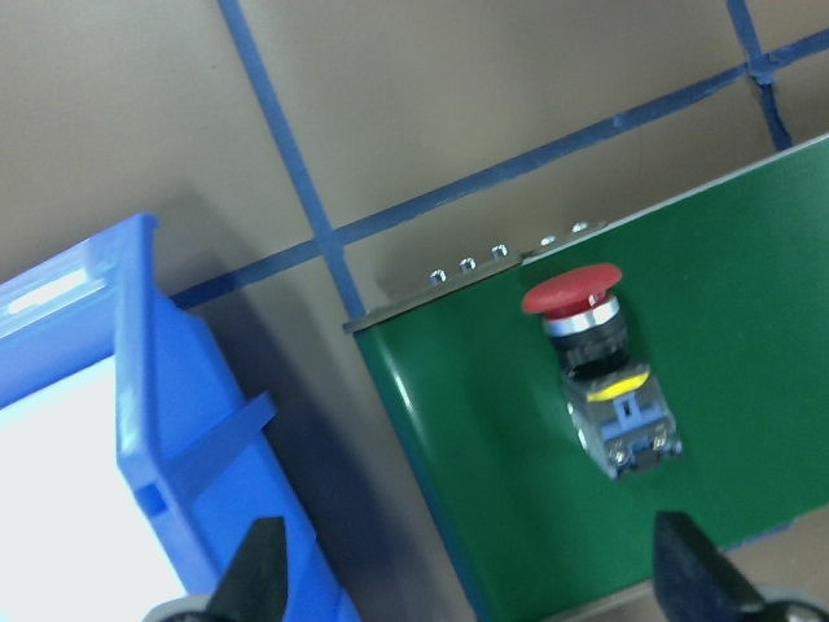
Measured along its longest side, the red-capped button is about 4.1 centimeters.
